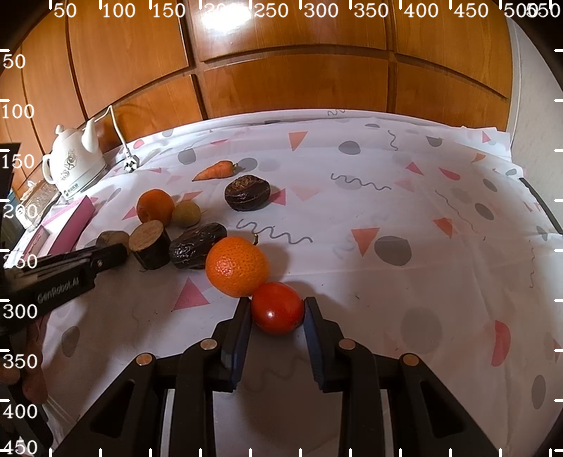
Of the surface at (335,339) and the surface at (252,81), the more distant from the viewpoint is the surface at (252,81).
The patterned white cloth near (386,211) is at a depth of 7.0 in.
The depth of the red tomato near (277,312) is 4.2 in.
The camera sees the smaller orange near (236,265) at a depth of 4.6 in.
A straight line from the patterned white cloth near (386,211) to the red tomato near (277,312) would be 5.5 in long.
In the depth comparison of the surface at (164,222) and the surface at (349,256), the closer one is the surface at (349,256).
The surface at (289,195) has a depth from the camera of 8.2 in.
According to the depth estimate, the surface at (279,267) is 5.9 in from the camera.
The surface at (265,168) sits 9.9 in from the camera.
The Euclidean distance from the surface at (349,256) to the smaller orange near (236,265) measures 3.2 in.
